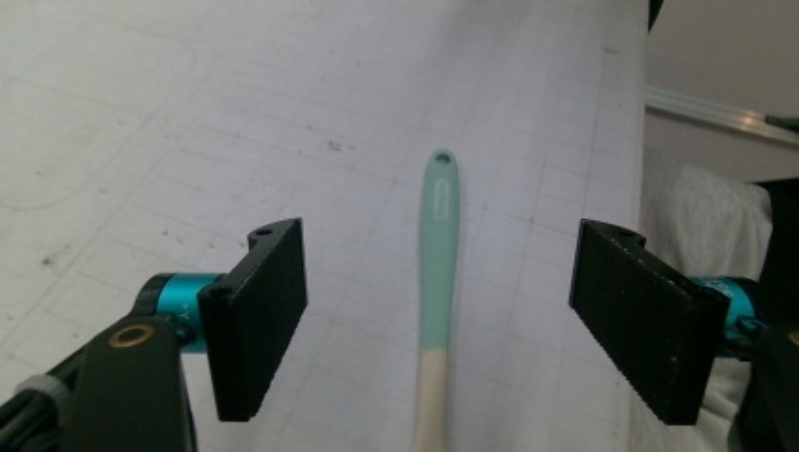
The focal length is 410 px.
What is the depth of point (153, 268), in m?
0.188
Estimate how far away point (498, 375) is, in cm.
16.5
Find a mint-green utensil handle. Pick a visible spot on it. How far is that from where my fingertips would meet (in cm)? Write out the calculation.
Where the fingertips would meet: pixel (434, 253), depth: about 11.4 cm
Mint-green utensil handle: pixel (441, 185), depth: about 20.6 cm
Forward = object depth - fingertip depth = 20.6 - 11.4 = 9.2 cm
Right of the fingertips: about 1.2 cm
Down from the fingertips: about -2.8 cm
Straight-line distance = sqrt(forward^2 + right^2 + down^2) = sqrt(9.2^2 + 1.2^2 + (-2.8)^2) = 9.7 cm
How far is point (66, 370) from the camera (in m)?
0.066
